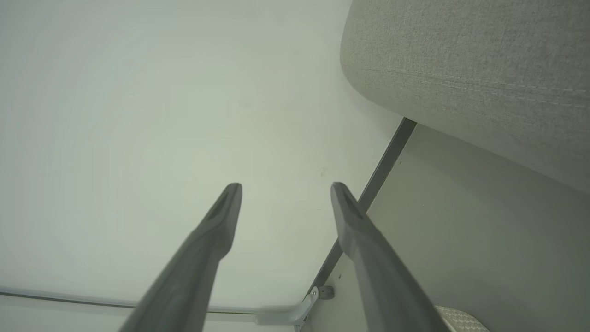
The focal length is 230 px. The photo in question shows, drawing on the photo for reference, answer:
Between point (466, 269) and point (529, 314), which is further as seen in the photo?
point (466, 269)

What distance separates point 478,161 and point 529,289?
251 mm

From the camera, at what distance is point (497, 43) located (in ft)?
0.499

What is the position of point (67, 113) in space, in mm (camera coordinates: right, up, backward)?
(-494, 155, -443)

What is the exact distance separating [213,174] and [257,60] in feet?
0.973

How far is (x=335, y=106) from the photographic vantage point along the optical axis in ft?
1.826

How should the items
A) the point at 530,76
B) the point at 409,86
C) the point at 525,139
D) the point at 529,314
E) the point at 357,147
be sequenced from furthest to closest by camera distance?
the point at 357,147
the point at 529,314
the point at 409,86
the point at 525,139
the point at 530,76

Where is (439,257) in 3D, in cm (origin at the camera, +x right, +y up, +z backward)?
(32.4, -16.4, -49.4)

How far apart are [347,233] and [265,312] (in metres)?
0.979

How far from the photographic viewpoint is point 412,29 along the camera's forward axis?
0.230m

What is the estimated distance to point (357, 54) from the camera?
1.169 ft

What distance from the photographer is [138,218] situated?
23.66 inches

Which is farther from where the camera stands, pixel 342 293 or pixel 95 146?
pixel 342 293

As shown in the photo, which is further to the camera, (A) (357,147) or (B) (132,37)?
(A) (357,147)

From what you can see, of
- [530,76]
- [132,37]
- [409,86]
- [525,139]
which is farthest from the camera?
[132,37]

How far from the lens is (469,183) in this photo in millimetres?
465

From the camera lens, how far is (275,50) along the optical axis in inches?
18.49

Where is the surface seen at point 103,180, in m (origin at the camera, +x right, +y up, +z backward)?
(-0.481, 0.011, -0.532)

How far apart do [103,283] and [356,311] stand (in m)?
0.819

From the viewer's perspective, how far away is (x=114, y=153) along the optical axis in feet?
1.661

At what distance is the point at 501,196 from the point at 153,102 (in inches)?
28.84

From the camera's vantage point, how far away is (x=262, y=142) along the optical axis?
1.861 feet

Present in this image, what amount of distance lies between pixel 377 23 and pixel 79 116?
0.605 m
